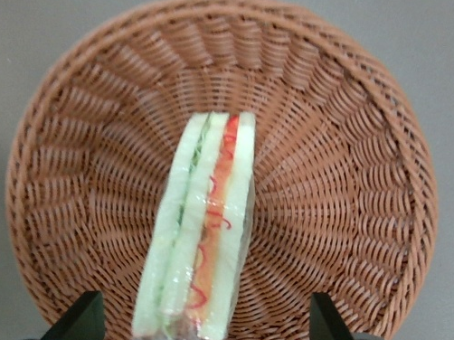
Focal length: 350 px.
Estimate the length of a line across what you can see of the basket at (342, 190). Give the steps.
True size ≈ 29.0 cm
Opposite edges: (5, 195), (436, 195)
Size in pixels = 436 - 5 = 431 px
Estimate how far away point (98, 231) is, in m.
0.287
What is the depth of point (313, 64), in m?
0.233
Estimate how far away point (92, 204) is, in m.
0.285
